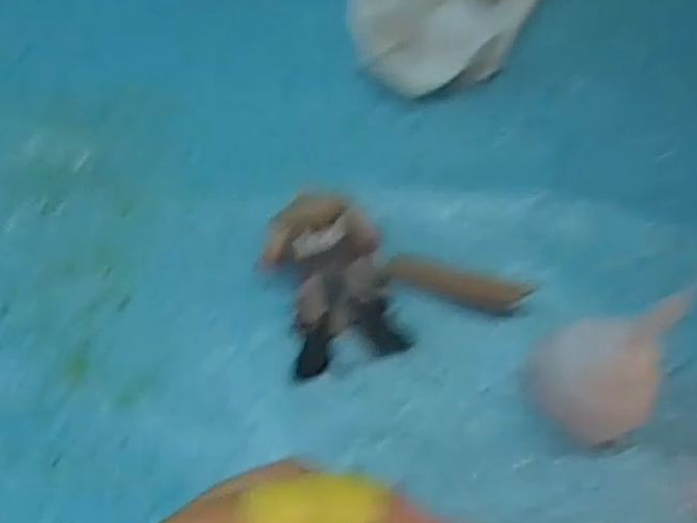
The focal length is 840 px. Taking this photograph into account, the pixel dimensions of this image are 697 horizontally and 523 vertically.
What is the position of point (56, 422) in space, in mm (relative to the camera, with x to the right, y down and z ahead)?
(-89, 49, 256)

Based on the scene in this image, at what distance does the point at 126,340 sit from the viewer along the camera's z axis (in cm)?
26.4

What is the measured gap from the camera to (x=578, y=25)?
0.956ft

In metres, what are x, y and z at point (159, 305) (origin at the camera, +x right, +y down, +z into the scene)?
(-0.060, 0.014, 0.268)

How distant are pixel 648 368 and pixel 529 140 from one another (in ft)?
0.277

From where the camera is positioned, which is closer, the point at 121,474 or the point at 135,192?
the point at 121,474

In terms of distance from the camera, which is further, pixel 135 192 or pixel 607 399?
pixel 135 192

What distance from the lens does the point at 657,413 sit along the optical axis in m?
0.248

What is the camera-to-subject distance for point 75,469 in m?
0.252

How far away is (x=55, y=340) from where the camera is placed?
26.5 cm

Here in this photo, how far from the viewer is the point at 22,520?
0.811 feet

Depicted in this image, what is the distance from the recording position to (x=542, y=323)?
25.9cm

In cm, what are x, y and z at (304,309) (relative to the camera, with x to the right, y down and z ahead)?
(-1.3, 1.4, 24.8)

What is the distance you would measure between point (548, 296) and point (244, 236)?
3.90 inches

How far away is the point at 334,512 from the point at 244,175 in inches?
5.85

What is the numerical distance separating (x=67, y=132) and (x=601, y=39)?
0.186 metres

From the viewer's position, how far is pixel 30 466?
0.828 feet

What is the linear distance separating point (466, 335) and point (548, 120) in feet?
0.263

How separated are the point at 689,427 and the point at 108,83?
22.2 centimetres

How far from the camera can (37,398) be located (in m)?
0.259
